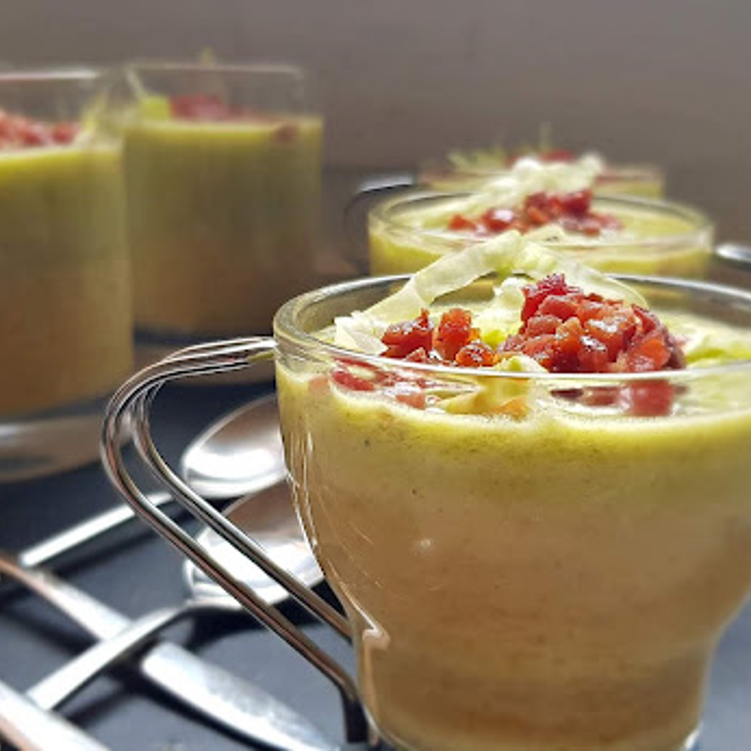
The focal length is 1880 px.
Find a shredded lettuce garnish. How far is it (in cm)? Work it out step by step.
Pixel: (465, 274)
Opposite edges: (335, 320), (634, 289)
Apparent size = √((634 − 335)² + (320 − 289)²) = 301 px
Actual size ≈ 4.5 cm
Depth = focal length × actual size ÷ apparent size = 1880 × 4.5 ÷ 301 = 28.1 cm
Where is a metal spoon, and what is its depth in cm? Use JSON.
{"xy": [61, 541], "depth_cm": 34.8}
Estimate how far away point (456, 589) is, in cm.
26.1
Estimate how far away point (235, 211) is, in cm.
44.4
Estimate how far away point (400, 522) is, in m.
0.261
